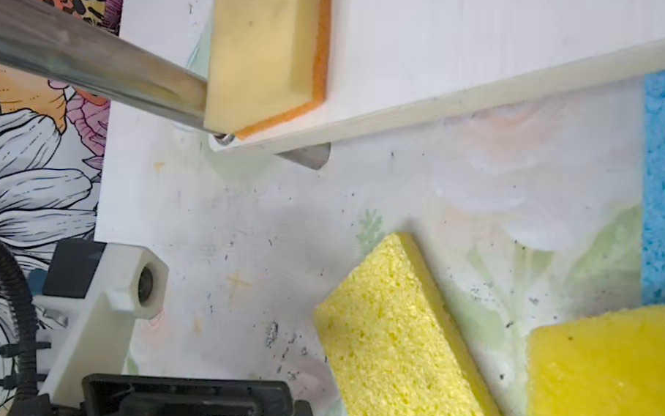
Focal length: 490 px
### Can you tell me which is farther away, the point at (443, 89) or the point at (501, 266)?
The point at (501, 266)

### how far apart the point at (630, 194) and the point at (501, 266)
Approx. 2.5 in

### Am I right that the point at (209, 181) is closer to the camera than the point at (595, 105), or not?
No

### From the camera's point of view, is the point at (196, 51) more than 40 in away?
No

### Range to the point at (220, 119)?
Approx. 10.1 in

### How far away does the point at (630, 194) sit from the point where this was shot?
Approx. 7.2 in

